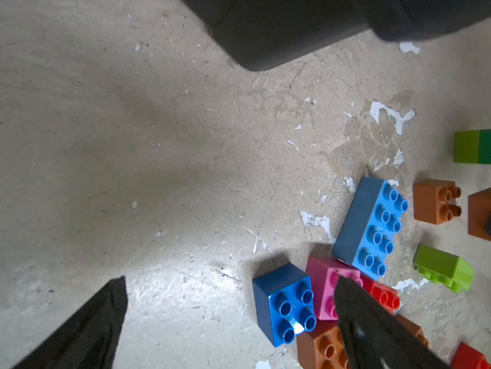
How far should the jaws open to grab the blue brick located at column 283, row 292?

Around 1.4 inches.

